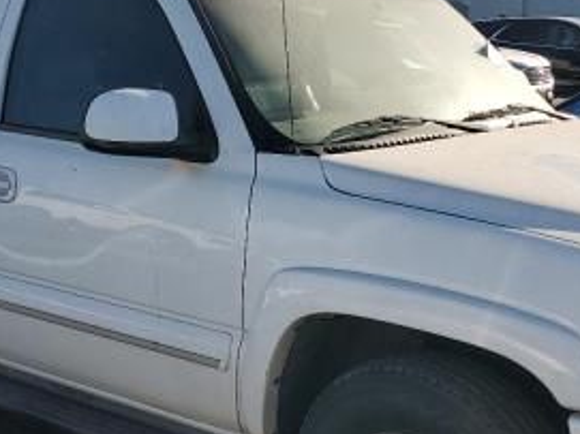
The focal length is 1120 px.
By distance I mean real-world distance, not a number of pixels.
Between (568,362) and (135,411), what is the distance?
5.55 ft

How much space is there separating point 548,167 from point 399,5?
4.14 ft

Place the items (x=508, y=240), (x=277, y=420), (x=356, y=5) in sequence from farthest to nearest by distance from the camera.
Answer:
(x=356, y=5)
(x=277, y=420)
(x=508, y=240)

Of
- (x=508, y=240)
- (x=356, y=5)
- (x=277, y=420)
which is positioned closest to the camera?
(x=508, y=240)

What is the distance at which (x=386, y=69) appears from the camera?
388cm

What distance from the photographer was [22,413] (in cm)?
403

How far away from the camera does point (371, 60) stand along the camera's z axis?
3.87 m

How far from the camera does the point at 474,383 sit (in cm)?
291

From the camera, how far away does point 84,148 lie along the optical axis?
12.3 feet

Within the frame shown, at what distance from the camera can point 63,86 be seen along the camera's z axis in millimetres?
3922

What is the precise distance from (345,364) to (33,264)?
119cm

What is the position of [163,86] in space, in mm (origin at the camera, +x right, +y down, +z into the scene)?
(-405, -416, 3634)

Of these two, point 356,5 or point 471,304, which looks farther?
point 356,5

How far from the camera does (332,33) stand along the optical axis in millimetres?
3863

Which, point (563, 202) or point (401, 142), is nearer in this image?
point (563, 202)

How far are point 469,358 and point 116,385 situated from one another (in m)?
1.36

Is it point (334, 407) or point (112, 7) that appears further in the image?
point (112, 7)

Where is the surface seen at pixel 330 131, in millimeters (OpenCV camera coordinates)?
(125, -261, 3464)

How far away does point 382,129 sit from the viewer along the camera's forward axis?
3.56m

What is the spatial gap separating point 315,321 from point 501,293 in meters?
0.69

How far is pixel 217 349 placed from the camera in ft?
11.3

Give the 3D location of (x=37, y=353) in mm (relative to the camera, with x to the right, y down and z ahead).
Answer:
(-921, 500, 4051)

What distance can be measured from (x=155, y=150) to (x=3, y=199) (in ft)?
2.64
